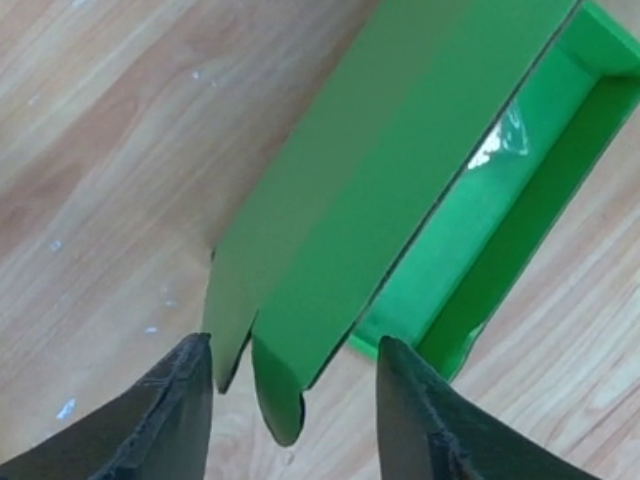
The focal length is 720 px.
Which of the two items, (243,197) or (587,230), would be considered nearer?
(243,197)

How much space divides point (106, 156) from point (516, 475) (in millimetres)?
176

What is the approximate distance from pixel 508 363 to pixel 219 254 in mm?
113

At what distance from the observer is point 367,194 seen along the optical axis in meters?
0.13

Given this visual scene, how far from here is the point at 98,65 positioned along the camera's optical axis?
0.719 feet

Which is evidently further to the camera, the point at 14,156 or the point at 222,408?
the point at 222,408

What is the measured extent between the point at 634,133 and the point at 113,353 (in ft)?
0.63

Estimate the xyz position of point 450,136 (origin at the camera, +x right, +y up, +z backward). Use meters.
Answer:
(0.022, 0.018, -0.124)

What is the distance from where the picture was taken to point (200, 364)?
4.84 inches

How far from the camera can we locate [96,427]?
0.09m

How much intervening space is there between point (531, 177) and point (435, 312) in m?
0.06

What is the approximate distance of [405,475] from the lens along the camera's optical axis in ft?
0.34

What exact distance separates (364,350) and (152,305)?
7.3 cm

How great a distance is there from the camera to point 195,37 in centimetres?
22.3

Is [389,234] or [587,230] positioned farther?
[587,230]

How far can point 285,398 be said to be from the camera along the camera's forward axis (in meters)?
0.13

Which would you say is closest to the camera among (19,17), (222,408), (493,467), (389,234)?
(493,467)

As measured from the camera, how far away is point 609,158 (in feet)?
0.83

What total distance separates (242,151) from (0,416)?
0.12 meters

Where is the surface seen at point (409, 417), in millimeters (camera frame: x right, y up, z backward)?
(13, -26, -103)

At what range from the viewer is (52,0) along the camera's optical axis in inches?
8.46

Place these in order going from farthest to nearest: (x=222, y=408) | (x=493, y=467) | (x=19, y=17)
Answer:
(x=222, y=408) → (x=19, y=17) → (x=493, y=467)

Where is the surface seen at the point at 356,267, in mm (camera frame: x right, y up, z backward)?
(6, -5, -125)
